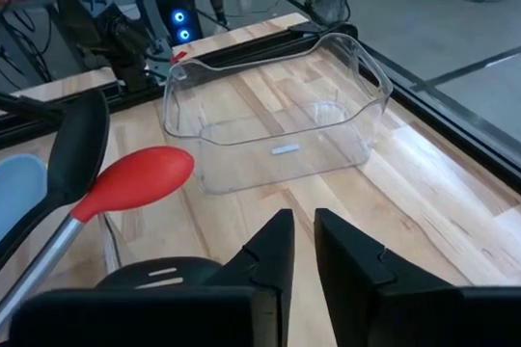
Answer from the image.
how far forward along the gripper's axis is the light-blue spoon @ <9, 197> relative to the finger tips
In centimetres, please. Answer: I'd say 15.0 centimetres.
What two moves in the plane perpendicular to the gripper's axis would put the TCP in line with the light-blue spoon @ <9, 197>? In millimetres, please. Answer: The gripper should go 248 millimetres to the left and 61 millimetres down.
